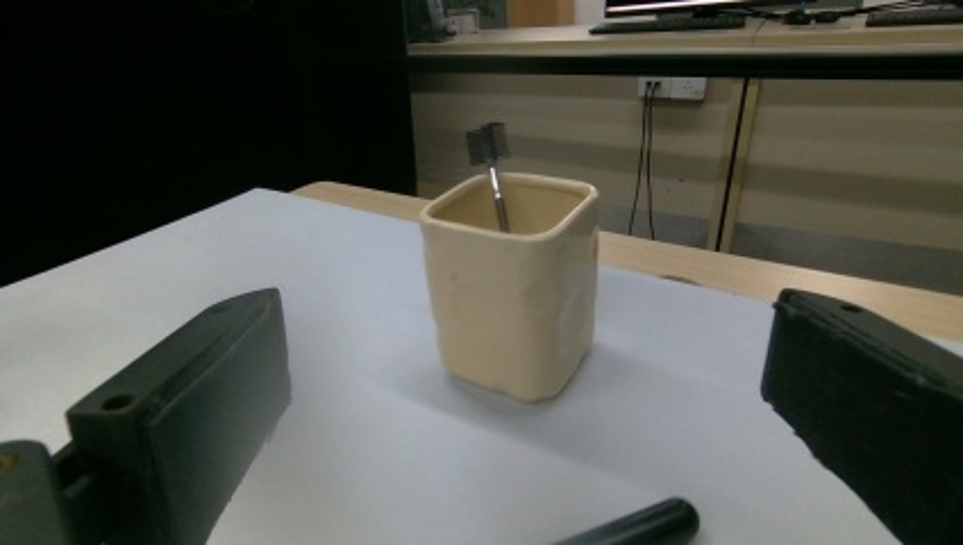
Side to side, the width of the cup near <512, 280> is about 9.7 cm.
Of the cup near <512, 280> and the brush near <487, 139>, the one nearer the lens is the cup.
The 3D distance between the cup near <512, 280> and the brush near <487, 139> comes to 10.5 cm.
